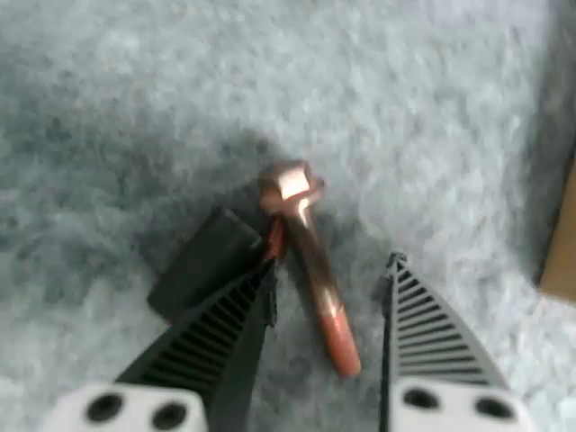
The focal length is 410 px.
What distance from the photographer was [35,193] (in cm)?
10.9

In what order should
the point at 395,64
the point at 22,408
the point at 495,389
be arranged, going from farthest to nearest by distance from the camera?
the point at 395,64, the point at 22,408, the point at 495,389

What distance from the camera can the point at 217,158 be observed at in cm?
12.2

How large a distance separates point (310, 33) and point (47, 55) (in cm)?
7.5

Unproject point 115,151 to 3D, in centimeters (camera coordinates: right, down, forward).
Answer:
(-4.8, -1.8, 11.4)

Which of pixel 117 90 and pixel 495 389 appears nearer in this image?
pixel 495 389

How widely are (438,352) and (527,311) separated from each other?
0.097m

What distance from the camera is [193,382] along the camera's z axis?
84 mm

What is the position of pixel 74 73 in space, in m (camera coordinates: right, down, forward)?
(-0.058, -0.039, 0.110)

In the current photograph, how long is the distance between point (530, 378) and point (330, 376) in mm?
86

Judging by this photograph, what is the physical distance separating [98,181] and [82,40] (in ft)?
0.124

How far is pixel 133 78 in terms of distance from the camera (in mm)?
114

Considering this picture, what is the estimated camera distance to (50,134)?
0.109 m

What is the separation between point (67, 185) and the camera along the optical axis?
0.363 feet

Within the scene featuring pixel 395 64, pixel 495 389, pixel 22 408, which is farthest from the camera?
pixel 395 64

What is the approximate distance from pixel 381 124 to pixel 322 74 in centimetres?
2.6

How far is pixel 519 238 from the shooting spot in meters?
0.156

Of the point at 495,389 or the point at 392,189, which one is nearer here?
the point at 495,389

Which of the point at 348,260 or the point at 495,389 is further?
the point at 348,260

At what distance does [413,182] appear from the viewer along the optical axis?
0.141 metres

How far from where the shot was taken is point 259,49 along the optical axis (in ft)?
0.406

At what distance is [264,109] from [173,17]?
0.118 ft

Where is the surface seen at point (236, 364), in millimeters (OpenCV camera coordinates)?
(-12, 34, 94)
